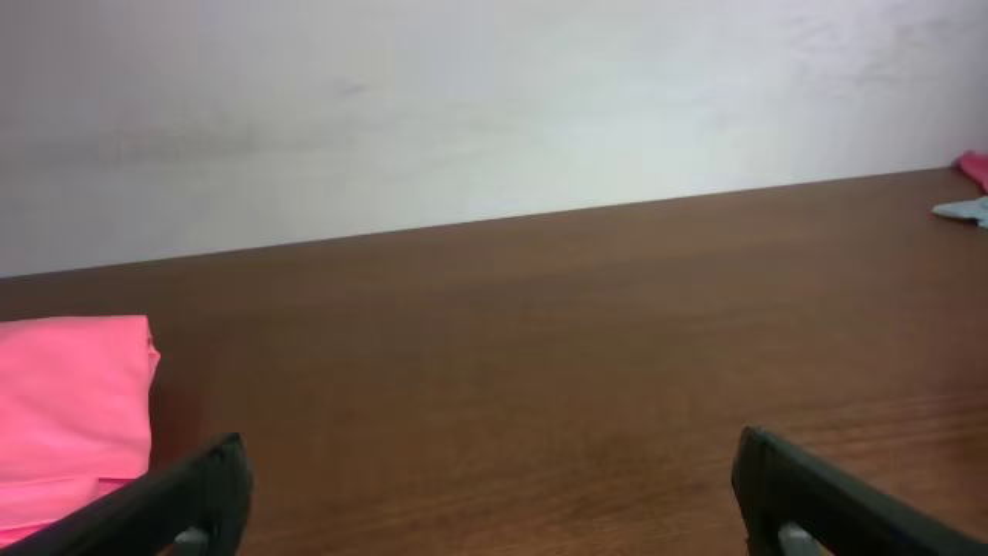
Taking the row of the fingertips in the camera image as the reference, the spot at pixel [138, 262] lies above it.
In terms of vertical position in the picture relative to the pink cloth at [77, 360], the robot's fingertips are further down.
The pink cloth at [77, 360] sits 0.35 meters from the gripper's fingertips.
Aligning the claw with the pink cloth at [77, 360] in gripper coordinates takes 0.27 meters left and 0.12 meters down.
